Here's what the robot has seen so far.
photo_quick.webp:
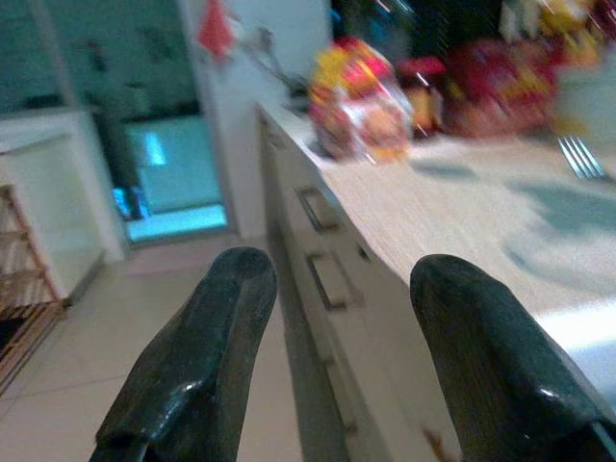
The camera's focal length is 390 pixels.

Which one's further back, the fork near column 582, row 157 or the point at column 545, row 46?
point at column 545, row 46
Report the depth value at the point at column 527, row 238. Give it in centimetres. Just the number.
25.9
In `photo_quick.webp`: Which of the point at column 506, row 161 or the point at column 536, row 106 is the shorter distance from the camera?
point at column 506, row 161
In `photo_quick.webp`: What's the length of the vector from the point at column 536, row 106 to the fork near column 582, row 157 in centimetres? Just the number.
18.4
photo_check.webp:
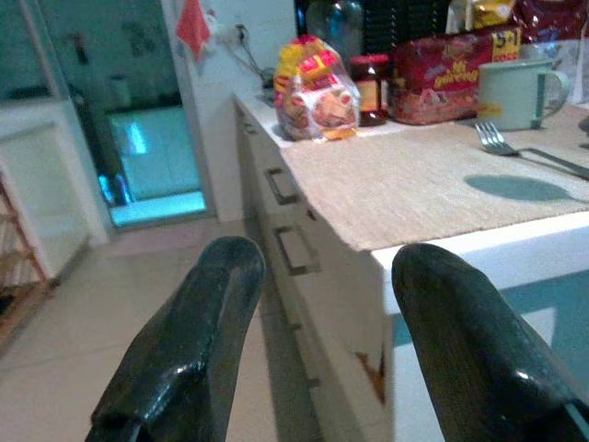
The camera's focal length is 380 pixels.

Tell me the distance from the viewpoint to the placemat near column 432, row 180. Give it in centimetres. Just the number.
34.0
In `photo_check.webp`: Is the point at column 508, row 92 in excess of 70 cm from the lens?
No.
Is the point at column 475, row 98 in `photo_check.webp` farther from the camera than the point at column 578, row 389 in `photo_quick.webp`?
Yes.
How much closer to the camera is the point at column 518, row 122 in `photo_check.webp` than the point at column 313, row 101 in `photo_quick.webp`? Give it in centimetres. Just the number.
9.8
